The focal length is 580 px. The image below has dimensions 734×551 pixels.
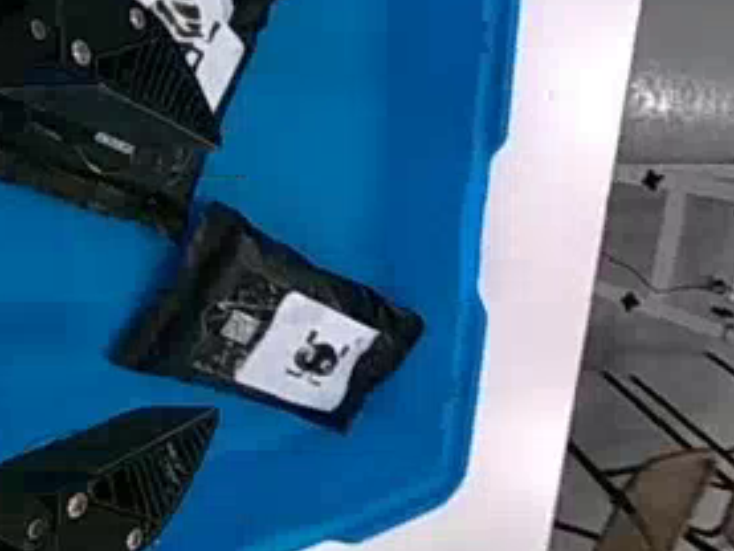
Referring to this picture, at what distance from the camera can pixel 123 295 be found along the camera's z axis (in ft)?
0.909

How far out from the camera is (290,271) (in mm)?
285

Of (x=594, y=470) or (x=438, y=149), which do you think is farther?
(x=594, y=470)

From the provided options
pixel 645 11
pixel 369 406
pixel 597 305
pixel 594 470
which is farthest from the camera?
pixel 597 305

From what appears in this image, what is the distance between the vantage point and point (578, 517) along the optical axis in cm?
201.4

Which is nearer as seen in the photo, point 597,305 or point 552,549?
point 597,305

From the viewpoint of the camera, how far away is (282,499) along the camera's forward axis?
307mm

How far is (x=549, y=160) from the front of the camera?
39.5 centimetres

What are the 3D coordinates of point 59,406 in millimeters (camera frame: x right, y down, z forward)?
(-142, 61, 277)

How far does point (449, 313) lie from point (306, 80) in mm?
140

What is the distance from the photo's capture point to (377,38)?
11.73 inches

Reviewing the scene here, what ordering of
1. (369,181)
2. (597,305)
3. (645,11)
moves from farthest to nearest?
1. (597,305)
2. (645,11)
3. (369,181)

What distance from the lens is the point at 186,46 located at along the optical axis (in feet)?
0.746

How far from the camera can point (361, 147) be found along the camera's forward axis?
1.030ft

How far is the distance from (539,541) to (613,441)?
1.649 m

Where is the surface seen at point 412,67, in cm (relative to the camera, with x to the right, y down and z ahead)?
(2.3, -10.6, 29.2)

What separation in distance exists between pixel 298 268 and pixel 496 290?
0.173 metres

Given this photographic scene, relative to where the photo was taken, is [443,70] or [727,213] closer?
[443,70]

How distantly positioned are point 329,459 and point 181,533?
0.088 metres

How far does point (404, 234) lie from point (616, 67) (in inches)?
8.66

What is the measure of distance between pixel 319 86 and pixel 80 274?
142 mm

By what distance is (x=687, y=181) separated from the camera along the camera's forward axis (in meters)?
1.098

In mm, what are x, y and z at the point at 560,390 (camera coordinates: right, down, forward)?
(167, 100, 483)
